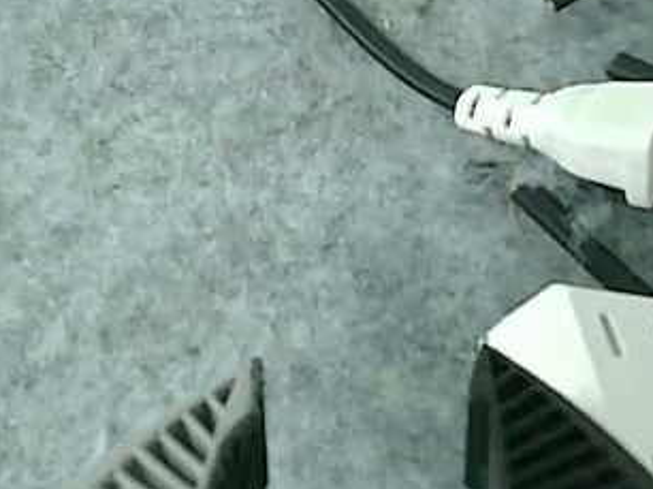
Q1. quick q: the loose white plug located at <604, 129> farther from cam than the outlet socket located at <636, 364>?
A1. Yep

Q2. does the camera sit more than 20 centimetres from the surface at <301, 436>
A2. Nope

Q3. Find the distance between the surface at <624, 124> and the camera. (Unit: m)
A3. The camera is 0.157 metres from the surface at <624, 124>.

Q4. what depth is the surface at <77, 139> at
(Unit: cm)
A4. Looks like 19.7 centimetres.

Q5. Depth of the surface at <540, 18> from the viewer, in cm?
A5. Close to 18.4 centimetres.

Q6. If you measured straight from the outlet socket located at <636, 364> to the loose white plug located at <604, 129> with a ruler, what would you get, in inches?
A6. Roughly 1.7 inches.

